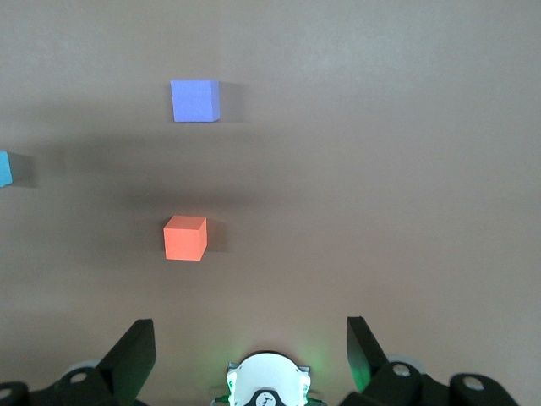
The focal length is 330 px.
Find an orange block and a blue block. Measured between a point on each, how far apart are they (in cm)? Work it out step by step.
Orange block: at (186, 238), depth ≈ 57.0 cm
Blue block: at (4, 168), depth ≈ 58.6 cm
Gap across the image ≈ 35.7 cm
Depth gap = 58.6 − 57.0 = 1.6 cm
Total distance = √(gap across the image² + depth gap²) = √(35.7² + 1.6²) = 35.7 cm
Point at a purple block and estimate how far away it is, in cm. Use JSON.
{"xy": [194, 101], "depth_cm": 49.2}
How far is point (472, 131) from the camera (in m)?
0.539
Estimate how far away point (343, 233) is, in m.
0.613
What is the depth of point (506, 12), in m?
0.479
